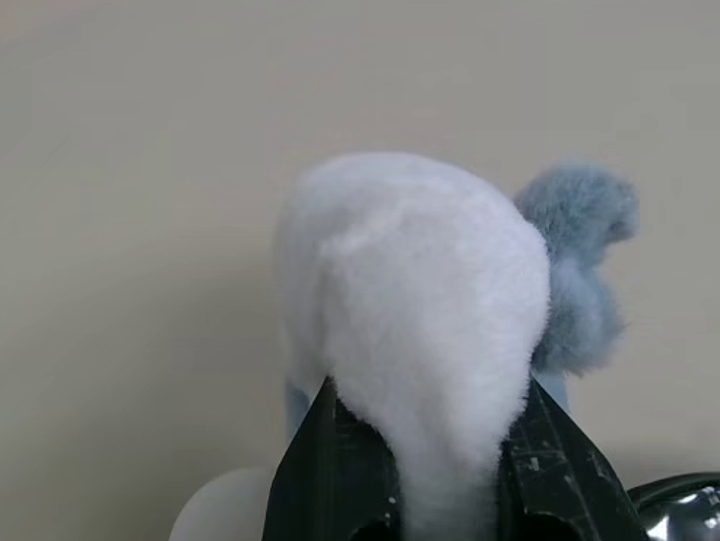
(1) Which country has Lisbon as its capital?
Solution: Portugal
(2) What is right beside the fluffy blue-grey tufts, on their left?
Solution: A fuzzy white plush-like thing
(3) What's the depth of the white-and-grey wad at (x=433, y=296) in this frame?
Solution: 6.7 centimeters
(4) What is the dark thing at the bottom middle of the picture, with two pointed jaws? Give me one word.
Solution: Gripper
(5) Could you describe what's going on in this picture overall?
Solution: A dark, scuffed two-fingered gripper is holding a soft, fuzzy white thing, with fluffy blue-grey tufts sticking out on the right. Behind it is a plain beige surface. A shiny black rounded object and a smooth white one peek in along the bottom.
